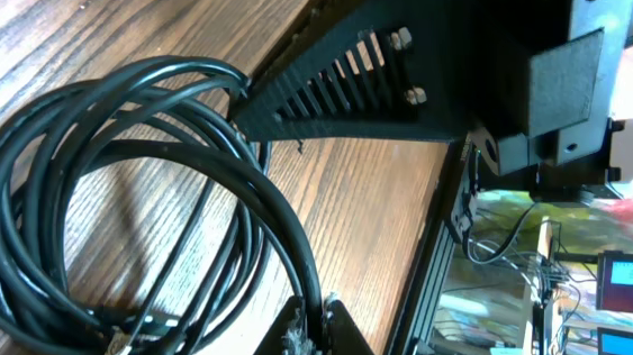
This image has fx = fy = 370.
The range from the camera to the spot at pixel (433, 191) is 42.7 cm.
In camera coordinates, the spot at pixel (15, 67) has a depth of 12.5 cm.
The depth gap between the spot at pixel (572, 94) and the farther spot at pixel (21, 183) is 3.8 cm.
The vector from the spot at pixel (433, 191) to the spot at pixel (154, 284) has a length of 34.2 cm.
